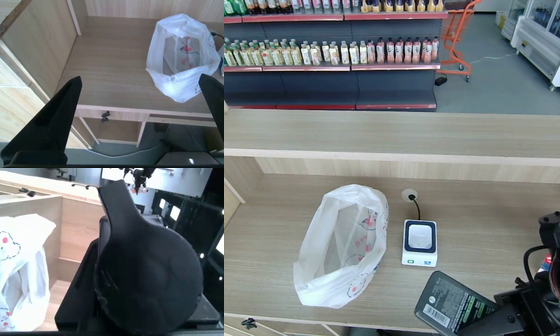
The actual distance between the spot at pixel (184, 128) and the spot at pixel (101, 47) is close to 85.1 centimetres.
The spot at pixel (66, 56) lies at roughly 58.4 centimetres from the camera.
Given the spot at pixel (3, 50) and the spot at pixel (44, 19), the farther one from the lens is the spot at pixel (44, 19).
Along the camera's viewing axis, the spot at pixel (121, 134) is 99.6 centimetres out.
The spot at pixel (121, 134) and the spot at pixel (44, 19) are 78.8 centimetres apart.
